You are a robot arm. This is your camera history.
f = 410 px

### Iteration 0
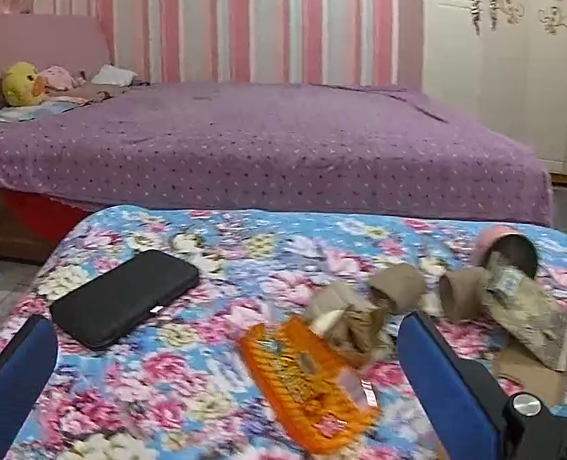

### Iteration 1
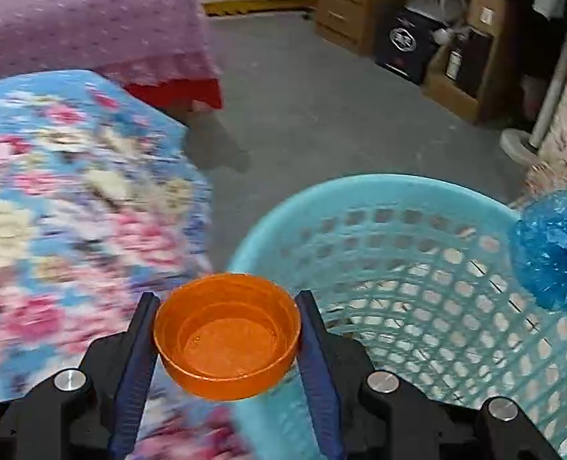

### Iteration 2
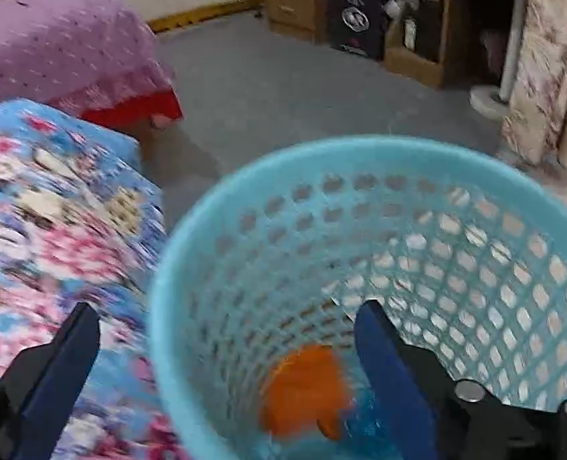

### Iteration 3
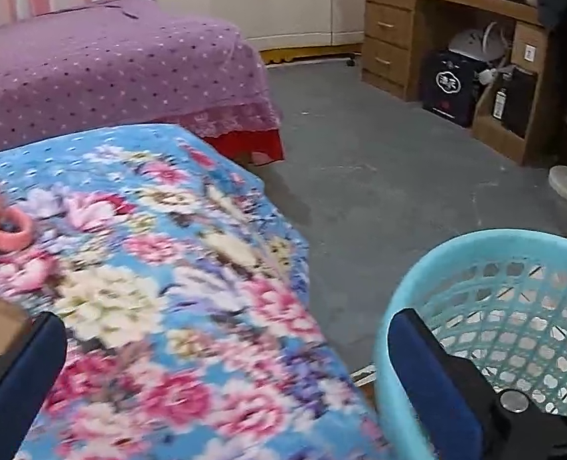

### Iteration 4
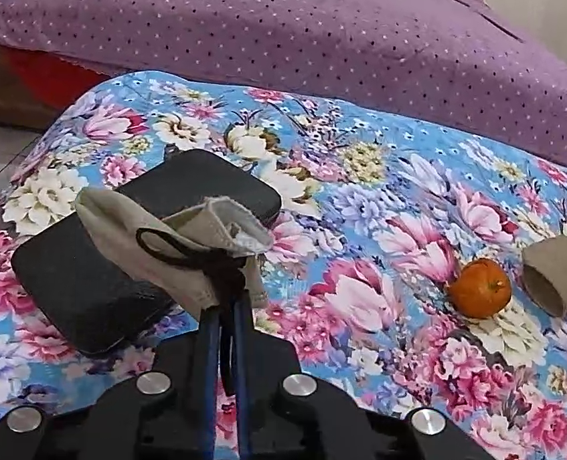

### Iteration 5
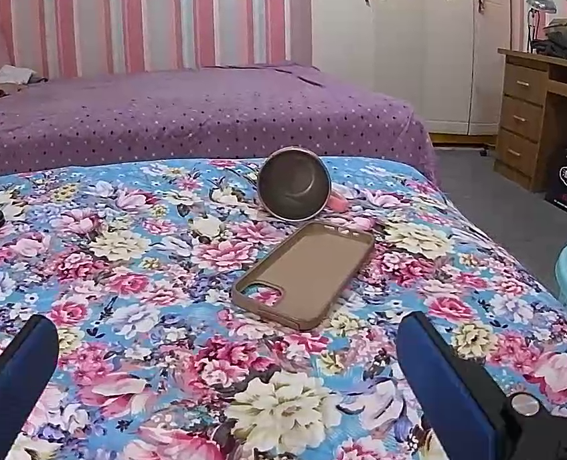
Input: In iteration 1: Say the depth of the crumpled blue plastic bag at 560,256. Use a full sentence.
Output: The crumpled blue plastic bag at 560,256 sits 16.6 cm from the camera.
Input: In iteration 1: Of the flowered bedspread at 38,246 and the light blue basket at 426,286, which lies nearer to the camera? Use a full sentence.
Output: Of the flowered bedspread at 38,246 and the light blue basket at 426,286, the lower depth value goes to the flowered bedspread.
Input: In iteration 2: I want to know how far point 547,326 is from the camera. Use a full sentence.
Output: The scene depth at point 547,326 is 22.3 cm.
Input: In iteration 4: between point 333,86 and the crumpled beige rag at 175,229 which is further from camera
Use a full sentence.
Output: Of point 333,86 and the crumpled beige rag at 175,229, the one sitting further away is point 333,86.
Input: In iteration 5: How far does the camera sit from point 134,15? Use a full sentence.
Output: The z-distance from the camera to point 134,15 is 255.7 cm.
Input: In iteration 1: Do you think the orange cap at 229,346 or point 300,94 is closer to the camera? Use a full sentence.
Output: Depth-wise, of the orange cap at 229,346 and point 300,94, the nearer is the orange cap at 229,346.
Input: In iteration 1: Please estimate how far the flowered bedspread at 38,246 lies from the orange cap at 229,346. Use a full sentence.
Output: A straight line from the flowered bedspread at 38,246 to the orange cap at 229,346 would be 16.4 cm long.
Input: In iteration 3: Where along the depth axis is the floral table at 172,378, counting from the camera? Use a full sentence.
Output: The distance between the lens and the floral table at 172,378 is 19.1 cm.
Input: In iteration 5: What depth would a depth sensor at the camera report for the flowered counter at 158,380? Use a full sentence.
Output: The flowered counter at 158,380 has a depth from the camera of 23.6 cm.
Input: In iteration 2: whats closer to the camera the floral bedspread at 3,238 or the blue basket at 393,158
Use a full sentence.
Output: From the camera's viewpoint, the closer of the floral bedspread at 3,238 and the blue basket at 393,158 is the floral bedspread.
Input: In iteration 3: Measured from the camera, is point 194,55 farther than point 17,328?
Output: Yes
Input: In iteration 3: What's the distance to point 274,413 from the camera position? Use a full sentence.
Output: The estimated depth of point 274,413 from the camera is 17.8 cm.
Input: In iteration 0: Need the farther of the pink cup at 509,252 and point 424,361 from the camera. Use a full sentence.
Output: Between the pink cup at 509,252 and point 424,361, the object deeper in the scene is the pink cup at 509,252.
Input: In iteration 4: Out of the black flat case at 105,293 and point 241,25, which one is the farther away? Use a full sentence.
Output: From the camera's viewpoint, the farther of the black flat case at 105,293 and point 241,25 is point 241,25.
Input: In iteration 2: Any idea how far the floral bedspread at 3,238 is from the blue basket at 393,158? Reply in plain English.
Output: Straight-line distance, the floral bedspread at 3,238 to the blue basket at 393,158: 25.8 cm.
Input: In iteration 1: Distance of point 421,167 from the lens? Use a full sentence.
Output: Relative to the camera, point 421,167 sits at a depth of 124.3 cm.
